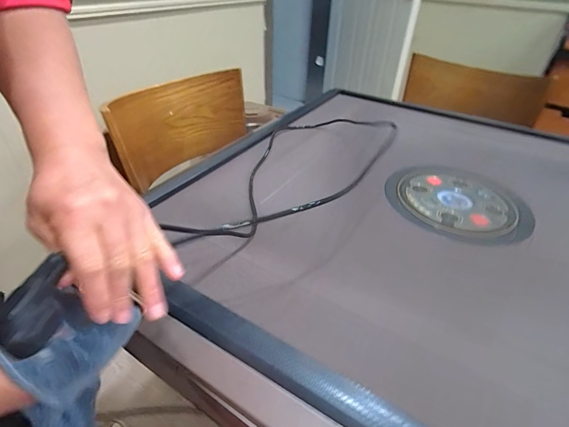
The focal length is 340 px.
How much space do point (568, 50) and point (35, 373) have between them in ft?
6.932

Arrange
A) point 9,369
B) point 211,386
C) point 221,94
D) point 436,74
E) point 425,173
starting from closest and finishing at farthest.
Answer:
point 9,369 → point 211,386 → point 425,173 → point 221,94 → point 436,74

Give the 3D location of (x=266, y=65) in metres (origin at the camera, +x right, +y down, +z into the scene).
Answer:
(-0.099, -0.807, 1.841)

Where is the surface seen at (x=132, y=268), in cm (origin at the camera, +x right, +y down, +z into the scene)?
(-11.6, 4.2, 25.8)

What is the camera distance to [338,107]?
0.981m

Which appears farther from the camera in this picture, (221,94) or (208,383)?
(221,94)

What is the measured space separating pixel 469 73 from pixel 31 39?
124.7 cm

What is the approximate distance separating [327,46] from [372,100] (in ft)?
5.178

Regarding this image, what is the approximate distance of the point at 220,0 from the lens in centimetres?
135.8

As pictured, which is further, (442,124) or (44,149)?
(442,124)

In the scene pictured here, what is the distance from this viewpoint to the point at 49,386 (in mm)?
268

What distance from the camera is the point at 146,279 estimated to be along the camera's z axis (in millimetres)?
263

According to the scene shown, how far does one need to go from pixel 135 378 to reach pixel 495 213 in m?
1.074

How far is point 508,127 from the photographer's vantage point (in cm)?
82.7

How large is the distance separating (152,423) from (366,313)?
2.855 ft

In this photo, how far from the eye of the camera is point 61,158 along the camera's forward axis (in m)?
0.259

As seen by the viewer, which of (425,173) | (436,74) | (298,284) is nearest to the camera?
(298,284)

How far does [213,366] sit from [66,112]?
0.868 ft

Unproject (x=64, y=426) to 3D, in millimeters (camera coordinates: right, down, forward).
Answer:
(-224, 217, 342)

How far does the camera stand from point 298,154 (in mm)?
706

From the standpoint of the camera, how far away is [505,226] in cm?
52.3

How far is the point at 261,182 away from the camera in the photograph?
0.592 m

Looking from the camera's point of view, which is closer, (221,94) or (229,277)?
(229,277)
